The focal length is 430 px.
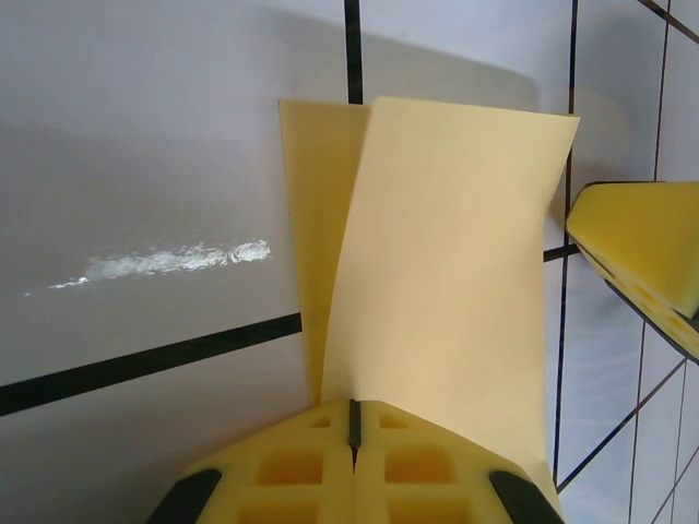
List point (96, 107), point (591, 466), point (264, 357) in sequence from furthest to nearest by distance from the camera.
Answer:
point (591, 466), point (264, 357), point (96, 107)

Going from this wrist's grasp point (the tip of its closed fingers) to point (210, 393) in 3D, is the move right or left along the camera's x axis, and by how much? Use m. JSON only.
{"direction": "left", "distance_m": 0.024}

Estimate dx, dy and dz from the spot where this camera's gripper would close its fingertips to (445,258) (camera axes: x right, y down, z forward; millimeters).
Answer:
(22, -36, 10)

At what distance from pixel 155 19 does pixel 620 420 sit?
0.799ft

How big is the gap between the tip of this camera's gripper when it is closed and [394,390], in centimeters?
1.2

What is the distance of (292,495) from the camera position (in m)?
0.059

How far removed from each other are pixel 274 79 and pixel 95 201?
0.034m

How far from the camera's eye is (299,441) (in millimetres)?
73

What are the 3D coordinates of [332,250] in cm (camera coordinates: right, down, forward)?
(-0.3, -0.3, 8.2)

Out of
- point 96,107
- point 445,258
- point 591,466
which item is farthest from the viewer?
point 591,466

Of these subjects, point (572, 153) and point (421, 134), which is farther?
point (572, 153)

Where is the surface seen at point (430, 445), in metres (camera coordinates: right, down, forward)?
(0.014, 0.030, 0.071)

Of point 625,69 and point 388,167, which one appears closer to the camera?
point 388,167

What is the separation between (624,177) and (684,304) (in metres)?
0.087

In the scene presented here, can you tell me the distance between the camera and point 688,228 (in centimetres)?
10.5

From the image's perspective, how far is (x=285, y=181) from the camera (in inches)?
2.91

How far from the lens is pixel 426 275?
0.100 metres

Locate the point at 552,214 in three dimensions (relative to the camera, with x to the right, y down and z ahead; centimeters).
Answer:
(6.5, -1.6, 13.7)

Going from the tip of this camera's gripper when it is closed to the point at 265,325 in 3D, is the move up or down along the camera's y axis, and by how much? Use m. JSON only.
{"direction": "up", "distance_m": 0.024}

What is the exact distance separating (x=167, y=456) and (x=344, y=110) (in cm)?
6.6

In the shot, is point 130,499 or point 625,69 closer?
point 130,499

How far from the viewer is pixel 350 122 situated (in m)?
0.081

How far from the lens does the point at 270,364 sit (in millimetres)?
76

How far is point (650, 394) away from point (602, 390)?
0.076 metres

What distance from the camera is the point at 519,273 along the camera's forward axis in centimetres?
12.7

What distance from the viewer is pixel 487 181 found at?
0.110m
